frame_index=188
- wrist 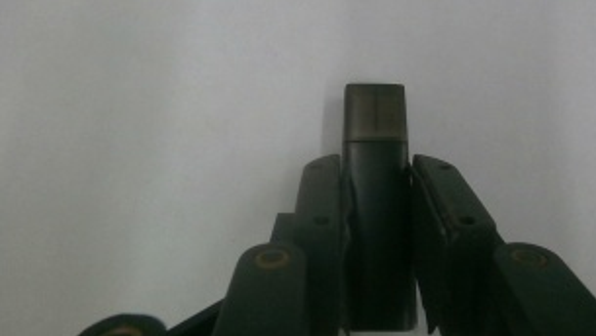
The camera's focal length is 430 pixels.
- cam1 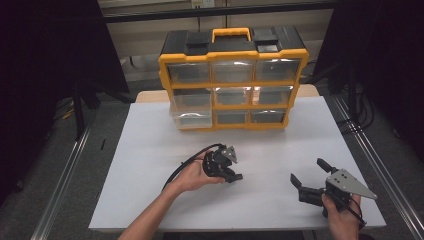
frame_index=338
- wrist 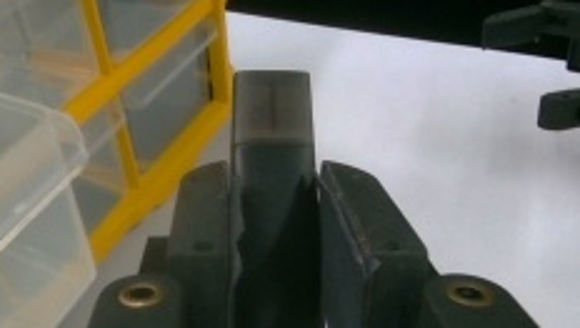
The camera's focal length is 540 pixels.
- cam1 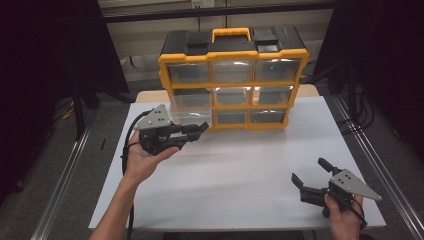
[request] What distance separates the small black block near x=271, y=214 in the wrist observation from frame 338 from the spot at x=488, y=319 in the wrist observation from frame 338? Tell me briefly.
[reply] Estimated: 38mm.
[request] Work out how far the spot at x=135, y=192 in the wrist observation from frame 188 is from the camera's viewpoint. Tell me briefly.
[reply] Roughly 115mm.
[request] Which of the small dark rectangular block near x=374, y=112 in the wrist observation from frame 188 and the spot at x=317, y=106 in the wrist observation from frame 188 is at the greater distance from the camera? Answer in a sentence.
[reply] It's the spot at x=317, y=106 in the wrist observation from frame 188.
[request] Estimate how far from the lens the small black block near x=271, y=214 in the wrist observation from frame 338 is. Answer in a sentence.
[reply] The camera is 92mm from the small black block near x=271, y=214 in the wrist observation from frame 338.
